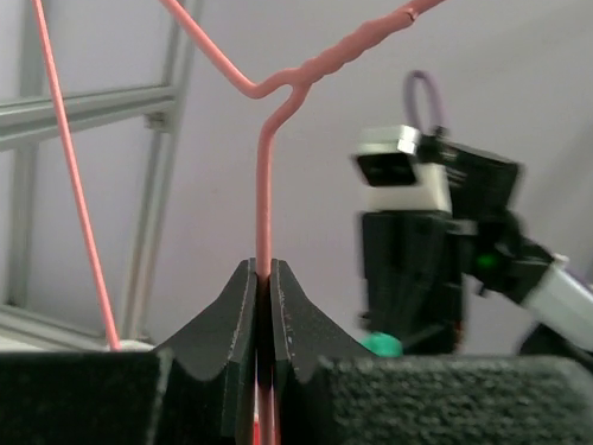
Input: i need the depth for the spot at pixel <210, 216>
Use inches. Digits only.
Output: 33
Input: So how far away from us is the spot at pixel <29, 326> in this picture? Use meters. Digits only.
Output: 0.83
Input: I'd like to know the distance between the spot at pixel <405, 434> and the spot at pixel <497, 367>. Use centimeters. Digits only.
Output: 1
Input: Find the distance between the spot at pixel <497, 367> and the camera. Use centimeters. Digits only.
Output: 3
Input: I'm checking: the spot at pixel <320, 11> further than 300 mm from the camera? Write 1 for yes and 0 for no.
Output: 1
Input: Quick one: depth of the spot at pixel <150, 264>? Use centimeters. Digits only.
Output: 77
